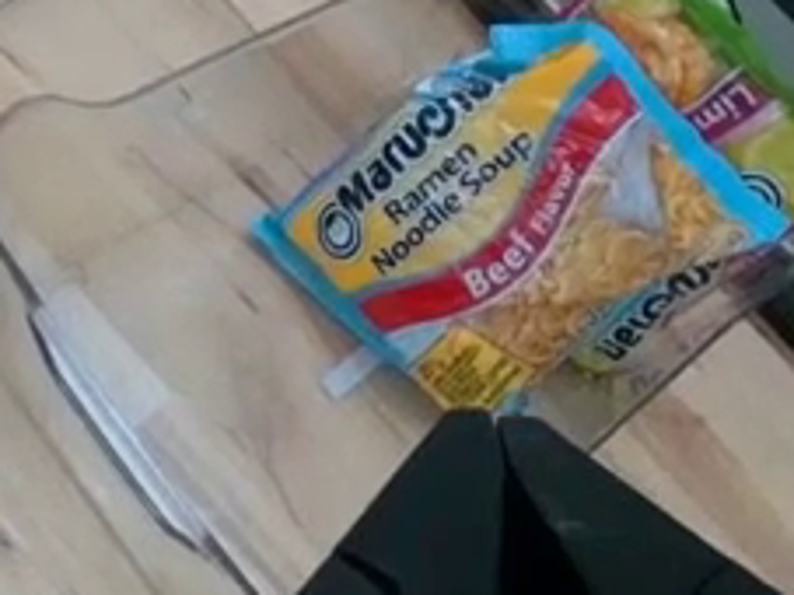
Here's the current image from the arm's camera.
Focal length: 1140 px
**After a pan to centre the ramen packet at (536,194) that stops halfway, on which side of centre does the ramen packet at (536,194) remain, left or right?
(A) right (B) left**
(A)

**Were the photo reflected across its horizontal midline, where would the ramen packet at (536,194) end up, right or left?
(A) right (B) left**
(A)

